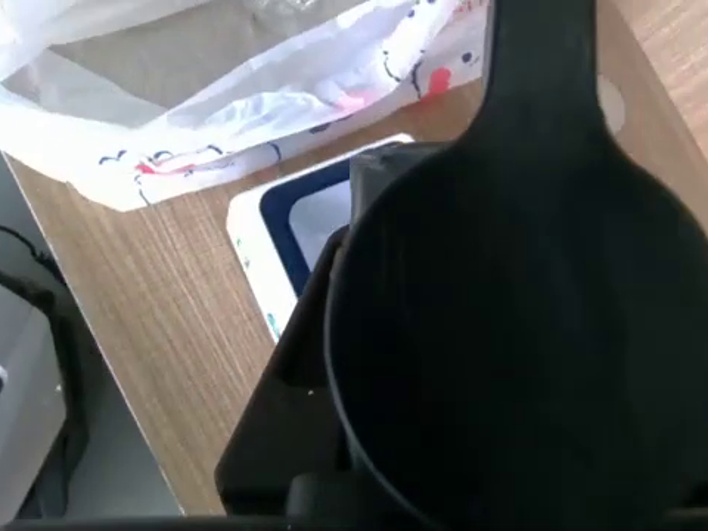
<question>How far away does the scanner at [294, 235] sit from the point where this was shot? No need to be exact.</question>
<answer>25 cm.</answer>
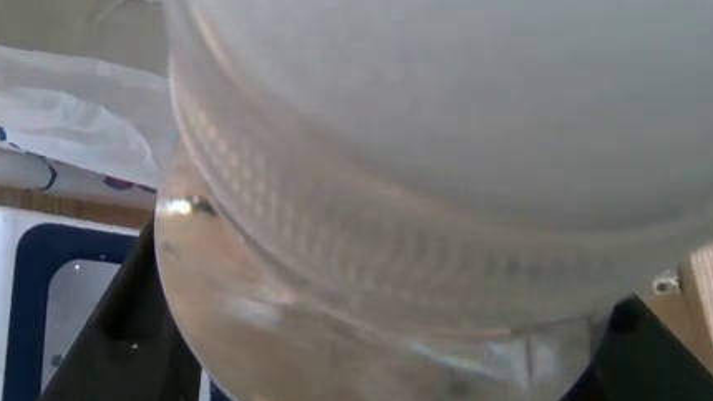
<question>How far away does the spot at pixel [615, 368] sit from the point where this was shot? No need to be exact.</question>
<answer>8 cm.</answer>
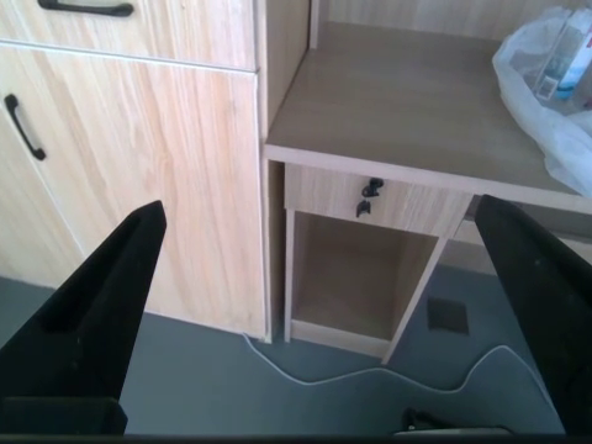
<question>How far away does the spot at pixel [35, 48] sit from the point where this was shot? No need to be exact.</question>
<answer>55 cm.</answer>
